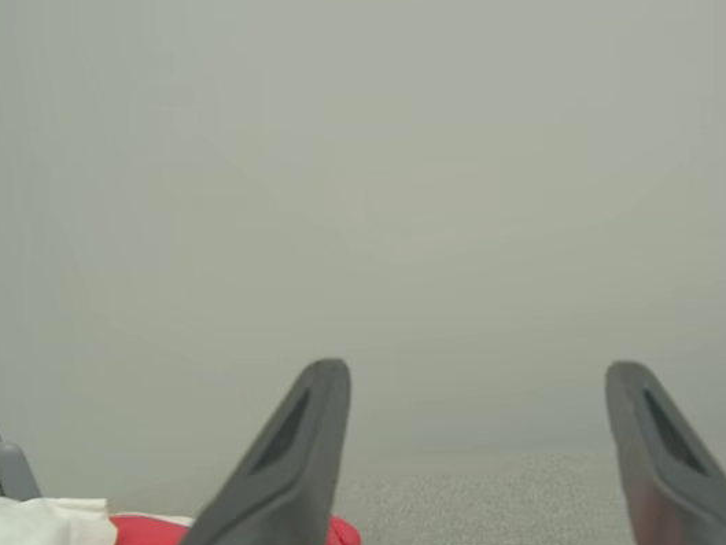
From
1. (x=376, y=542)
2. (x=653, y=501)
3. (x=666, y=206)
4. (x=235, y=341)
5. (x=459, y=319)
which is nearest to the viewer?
(x=653, y=501)

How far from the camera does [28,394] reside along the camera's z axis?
2.899 feet

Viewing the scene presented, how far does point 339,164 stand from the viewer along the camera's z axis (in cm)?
69.8

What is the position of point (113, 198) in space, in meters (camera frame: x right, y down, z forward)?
(-0.254, -0.075, 0.776)

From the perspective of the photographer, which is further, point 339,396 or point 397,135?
point 397,135

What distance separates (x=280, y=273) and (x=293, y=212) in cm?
6.9

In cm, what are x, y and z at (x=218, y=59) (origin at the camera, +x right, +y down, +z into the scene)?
(-13.2, -20.2, 70.3)

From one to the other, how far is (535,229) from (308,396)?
1.954ft

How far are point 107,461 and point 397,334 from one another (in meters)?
0.415

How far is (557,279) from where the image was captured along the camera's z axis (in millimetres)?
668

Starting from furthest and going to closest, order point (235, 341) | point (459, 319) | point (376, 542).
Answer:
1. point (235, 341)
2. point (459, 319)
3. point (376, 542)

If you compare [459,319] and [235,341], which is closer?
[459,319]

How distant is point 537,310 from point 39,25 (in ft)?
1.854

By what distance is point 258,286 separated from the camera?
760 millimetres

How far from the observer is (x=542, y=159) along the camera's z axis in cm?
64.2

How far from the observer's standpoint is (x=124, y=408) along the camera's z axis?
85.3 cm

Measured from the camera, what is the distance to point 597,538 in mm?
323

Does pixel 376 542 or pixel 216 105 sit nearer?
pixel 376 542

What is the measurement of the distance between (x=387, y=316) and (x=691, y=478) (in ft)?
2.153

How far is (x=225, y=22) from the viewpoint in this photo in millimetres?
692

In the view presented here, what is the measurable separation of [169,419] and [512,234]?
1.520 ft

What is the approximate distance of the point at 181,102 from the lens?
2.379 ft

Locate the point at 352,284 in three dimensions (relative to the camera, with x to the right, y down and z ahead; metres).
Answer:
(-0.009, 0.014, 0.730)
